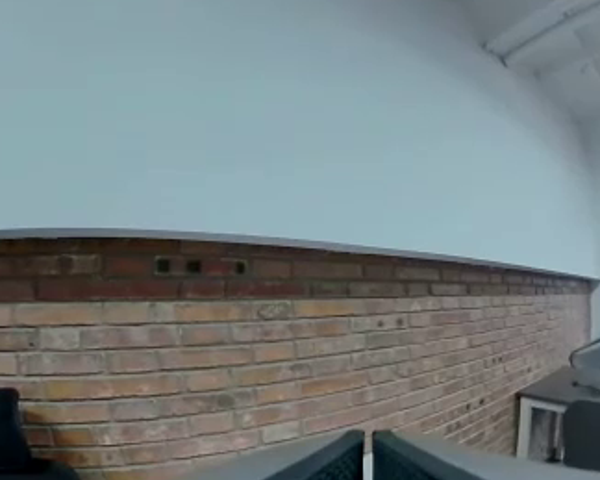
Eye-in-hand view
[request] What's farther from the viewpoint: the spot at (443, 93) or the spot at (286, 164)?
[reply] That would be the spot at (443, 93).
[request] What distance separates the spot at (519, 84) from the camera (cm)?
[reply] About 146.5 centimetres.
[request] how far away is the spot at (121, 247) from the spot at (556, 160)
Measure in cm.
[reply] Just about 243.5 centimetres.
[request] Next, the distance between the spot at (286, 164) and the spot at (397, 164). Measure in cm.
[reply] Straight line: 36.3 centimetres.
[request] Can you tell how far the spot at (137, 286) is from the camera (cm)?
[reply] That's 66.0 centimetres.
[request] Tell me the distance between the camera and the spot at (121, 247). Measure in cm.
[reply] About 66.7 centimetres.
